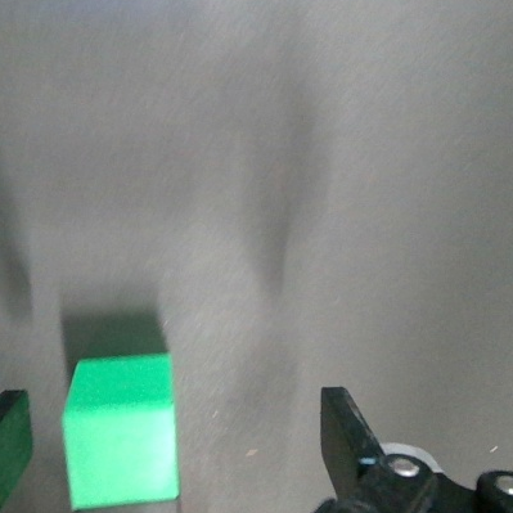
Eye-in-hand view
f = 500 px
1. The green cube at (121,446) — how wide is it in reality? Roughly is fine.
4 cm
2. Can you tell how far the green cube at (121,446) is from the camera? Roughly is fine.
16 cm
